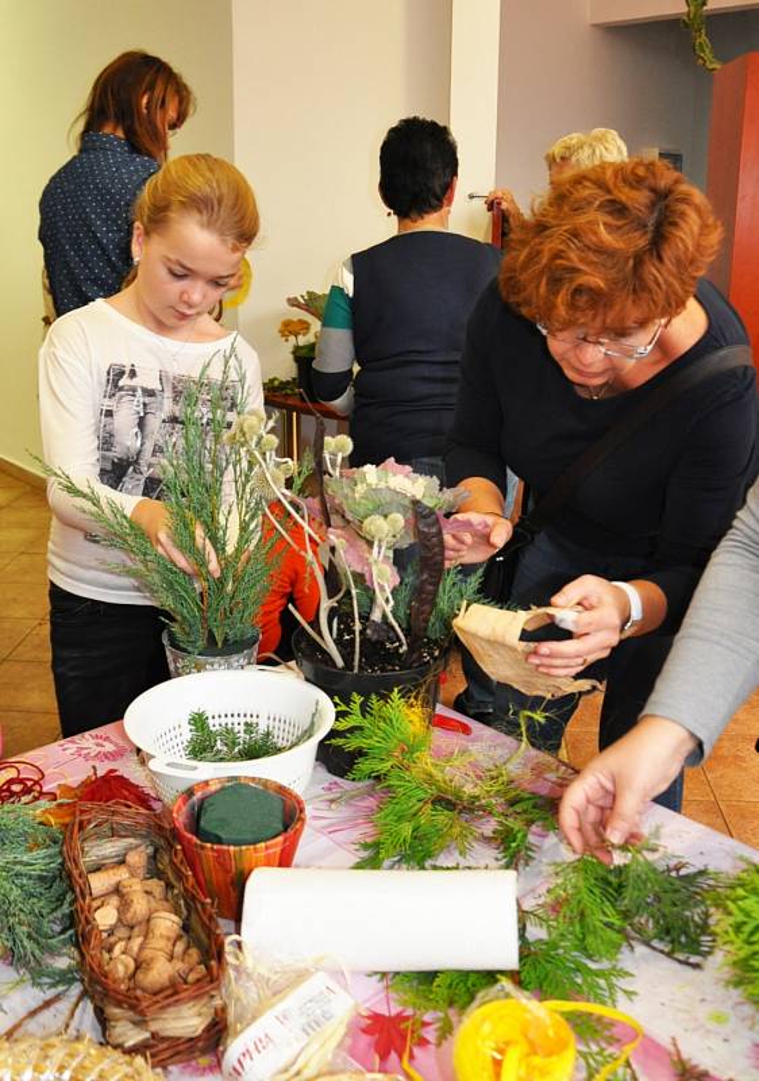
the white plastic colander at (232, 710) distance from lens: 1.75 m
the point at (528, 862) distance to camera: 1.61 m
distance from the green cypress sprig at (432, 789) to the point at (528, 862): 0.13 m
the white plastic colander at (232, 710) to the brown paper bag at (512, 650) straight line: 0.33 m
